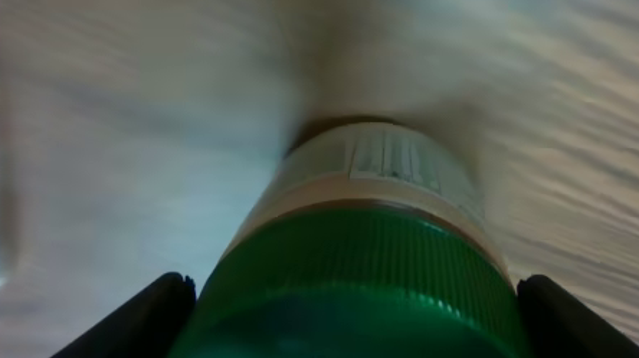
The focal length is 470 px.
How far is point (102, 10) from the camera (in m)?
0.135
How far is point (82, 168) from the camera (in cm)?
15.2
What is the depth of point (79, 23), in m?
0.136
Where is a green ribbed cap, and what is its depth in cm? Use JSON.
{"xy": [356, 301], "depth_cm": 6.6}
